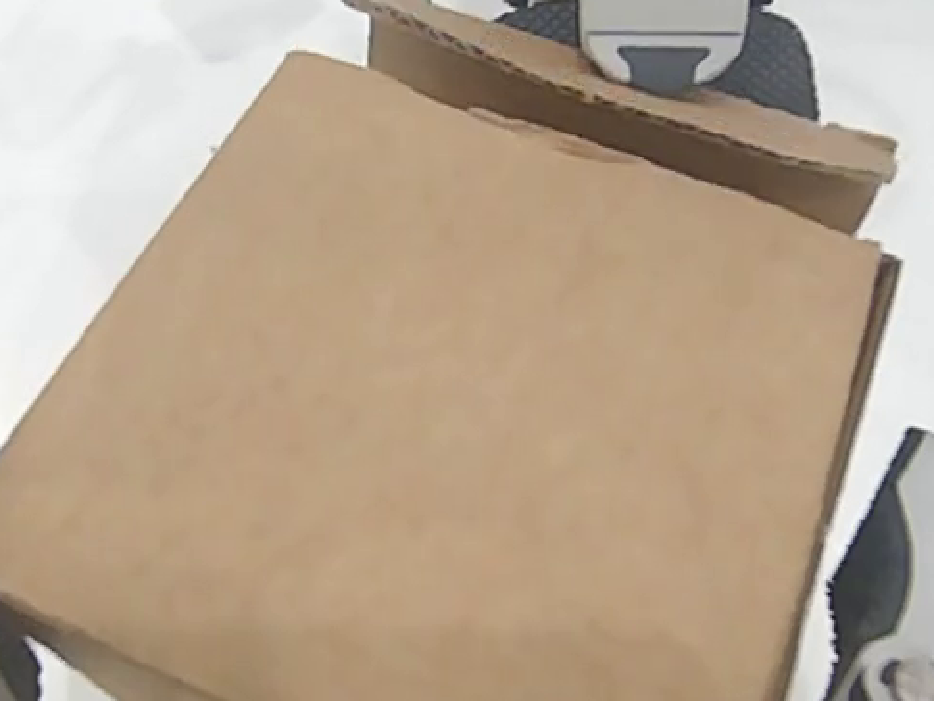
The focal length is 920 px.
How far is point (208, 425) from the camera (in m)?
0.099
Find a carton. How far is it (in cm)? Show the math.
Pixel: (485, 404)
Opposite edges: (84, 332), (821, 557)
Apparent size = sqrt((821 - 84)**2 + (557 - 332)**2) = 771 px
Real size ~ 8.4 cm
Depth = focal length * real size / apparent size = 920 * 8.4 / 771 = 10.0 cm
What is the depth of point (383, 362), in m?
0.103
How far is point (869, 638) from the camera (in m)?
0.094
